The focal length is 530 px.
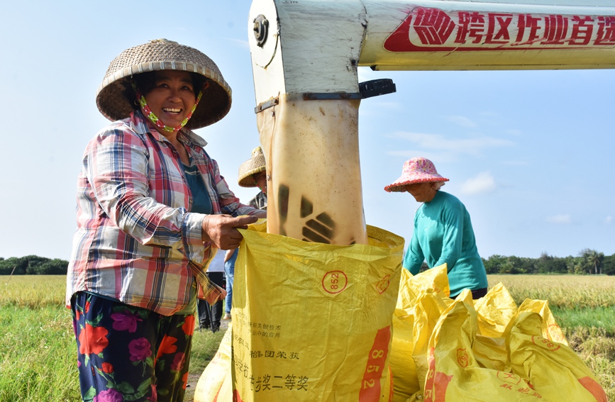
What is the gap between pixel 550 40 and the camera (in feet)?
7.05

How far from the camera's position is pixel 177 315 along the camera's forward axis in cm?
210

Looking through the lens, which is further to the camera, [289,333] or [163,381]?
[163,381]

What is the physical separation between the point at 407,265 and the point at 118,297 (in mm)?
3365

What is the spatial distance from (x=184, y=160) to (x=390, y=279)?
39.5 inches

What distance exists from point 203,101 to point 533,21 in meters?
1.48

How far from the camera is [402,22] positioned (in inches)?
77.0

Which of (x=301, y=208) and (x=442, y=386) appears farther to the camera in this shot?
(x=442, y=386)

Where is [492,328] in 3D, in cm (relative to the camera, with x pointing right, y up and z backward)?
(109, -75, -311)

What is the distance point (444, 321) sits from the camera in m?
2.46

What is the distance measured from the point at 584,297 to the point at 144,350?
962 centimetres

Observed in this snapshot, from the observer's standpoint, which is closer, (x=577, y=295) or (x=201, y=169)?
(x=201, y=169)

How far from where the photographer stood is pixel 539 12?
213cm

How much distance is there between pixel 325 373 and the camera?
175 cm

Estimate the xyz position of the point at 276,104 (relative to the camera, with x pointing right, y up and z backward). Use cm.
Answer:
(-11, 34, -186)

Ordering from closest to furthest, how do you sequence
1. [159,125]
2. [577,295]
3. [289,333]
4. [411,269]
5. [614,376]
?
[289,333]
[159,125]
[614,376]
[411,269]
[577,295]

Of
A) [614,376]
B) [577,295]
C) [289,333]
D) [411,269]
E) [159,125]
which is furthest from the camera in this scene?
[577,295]

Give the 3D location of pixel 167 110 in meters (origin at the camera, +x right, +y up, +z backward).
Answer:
(-0.56, 0.36, -2.10)

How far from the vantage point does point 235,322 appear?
6.03 feet

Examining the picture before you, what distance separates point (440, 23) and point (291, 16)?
1.93 feet

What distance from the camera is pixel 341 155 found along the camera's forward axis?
6.05ft

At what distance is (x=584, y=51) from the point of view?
7.27ft

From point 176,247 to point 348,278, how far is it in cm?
59
